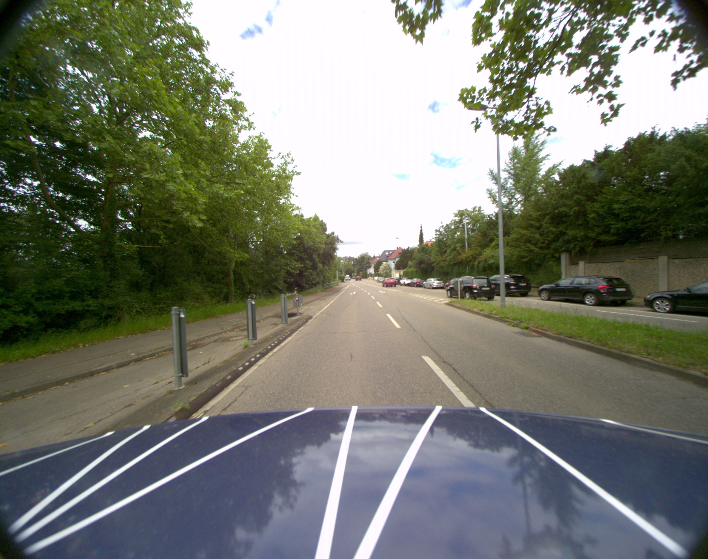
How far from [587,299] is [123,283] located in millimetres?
21256

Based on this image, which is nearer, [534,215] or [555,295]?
[555,295]

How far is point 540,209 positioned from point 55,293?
26.3 meters

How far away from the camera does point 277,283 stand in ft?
71.2

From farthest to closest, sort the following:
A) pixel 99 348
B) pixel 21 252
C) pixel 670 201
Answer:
pixel 670 201
pixel 21 252
pixel 99 348

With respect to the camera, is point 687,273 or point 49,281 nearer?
point 49,281

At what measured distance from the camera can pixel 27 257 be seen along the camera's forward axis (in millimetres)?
7066

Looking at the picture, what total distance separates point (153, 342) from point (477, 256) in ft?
85.2

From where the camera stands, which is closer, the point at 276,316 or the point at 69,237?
the point at 69,237

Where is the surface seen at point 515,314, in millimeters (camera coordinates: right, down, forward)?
(5556, 1136, 8656)

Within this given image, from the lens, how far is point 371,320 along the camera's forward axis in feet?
33.3

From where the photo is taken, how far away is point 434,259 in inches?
1408

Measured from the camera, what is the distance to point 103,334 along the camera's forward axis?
7.67m

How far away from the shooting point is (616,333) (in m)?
5.91

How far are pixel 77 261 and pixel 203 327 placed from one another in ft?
15.1

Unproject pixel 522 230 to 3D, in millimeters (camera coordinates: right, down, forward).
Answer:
(13144, -4070, 19518)

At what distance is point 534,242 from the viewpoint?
1892cm

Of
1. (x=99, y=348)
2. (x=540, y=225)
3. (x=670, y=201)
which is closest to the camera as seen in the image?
(x=99, y=348)

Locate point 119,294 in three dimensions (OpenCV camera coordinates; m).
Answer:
(-8.70, 0.44, 9.17)

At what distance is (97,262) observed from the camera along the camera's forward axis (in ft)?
29.8

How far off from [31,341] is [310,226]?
60.5 ft

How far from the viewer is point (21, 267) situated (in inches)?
263

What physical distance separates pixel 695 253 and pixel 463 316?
39.0ft
